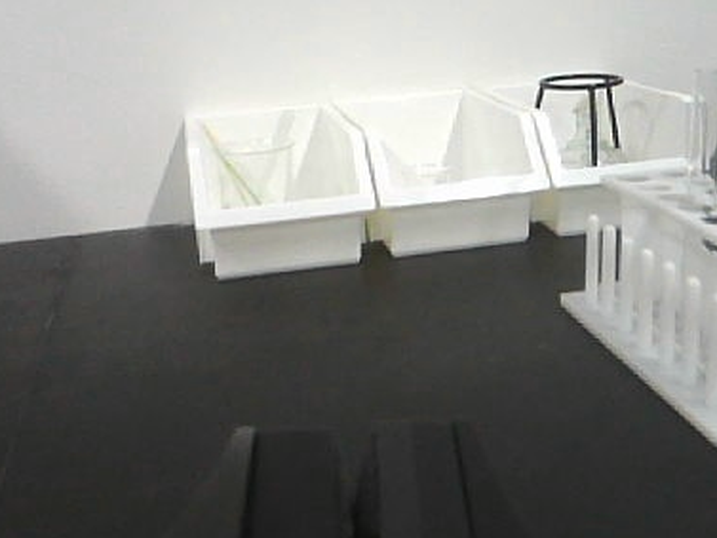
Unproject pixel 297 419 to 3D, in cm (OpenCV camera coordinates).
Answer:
(-3.6, 9.0, 56.1)

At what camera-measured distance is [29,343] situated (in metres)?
0.706

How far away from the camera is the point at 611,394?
1.856 ft

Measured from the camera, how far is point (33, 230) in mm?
973

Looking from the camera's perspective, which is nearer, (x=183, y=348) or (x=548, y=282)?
(x=183, y=348)

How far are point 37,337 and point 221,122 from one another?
13.48 inches

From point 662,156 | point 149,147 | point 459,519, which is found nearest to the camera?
point 459,519

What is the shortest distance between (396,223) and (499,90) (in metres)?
0.281

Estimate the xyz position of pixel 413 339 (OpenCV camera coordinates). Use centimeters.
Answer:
(3.9, 5.0, 66.1)

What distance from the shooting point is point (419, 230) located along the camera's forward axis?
32.68 inches

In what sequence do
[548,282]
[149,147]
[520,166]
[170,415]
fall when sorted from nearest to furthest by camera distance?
[170,415] < [548,282] < [520,166] < [149,147]

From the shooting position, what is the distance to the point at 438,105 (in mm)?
1010

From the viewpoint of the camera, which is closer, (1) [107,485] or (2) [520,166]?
(1) [107,485]

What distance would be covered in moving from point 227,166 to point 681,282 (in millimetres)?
425

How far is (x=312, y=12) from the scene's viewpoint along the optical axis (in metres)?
0.960

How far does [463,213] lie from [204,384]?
0.315 meters

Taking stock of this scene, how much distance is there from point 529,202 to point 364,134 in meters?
0.160

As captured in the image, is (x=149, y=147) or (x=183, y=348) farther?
(x=149, y=147)

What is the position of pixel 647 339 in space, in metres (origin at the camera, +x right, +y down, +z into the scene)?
(0.186, 0.045, 0.604)

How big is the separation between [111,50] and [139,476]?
21.67 inches

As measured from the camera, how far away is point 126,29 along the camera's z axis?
92.9 centimetres

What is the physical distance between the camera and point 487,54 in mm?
1012

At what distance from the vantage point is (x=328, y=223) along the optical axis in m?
0.805
